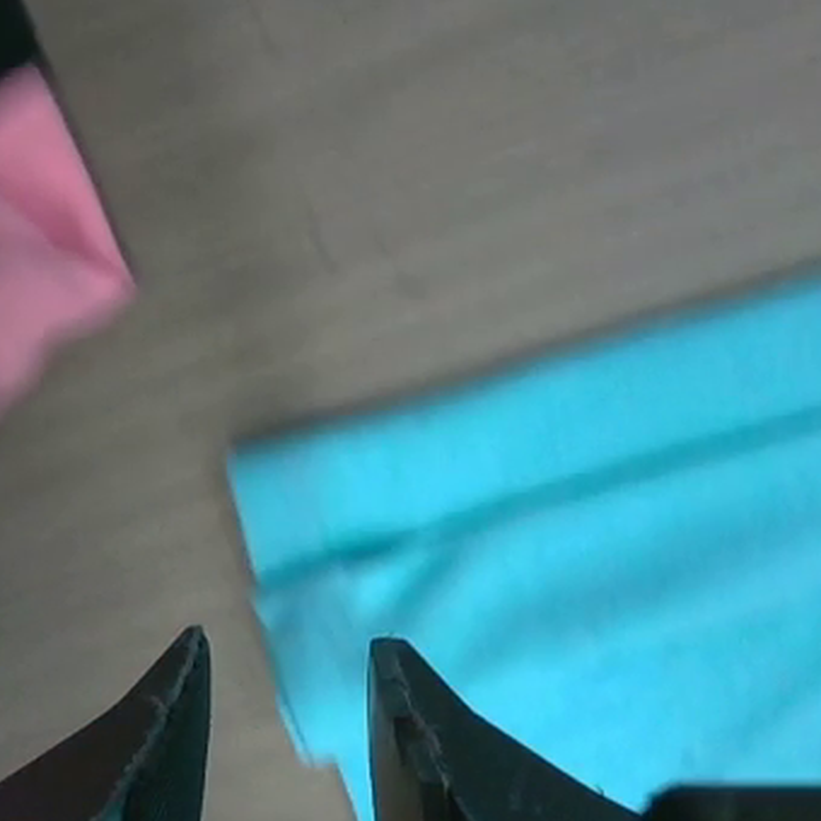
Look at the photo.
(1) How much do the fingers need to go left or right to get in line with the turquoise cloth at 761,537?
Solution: right by 11.0 centimetres
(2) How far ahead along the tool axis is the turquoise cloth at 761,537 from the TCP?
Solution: 6.2 centimetres
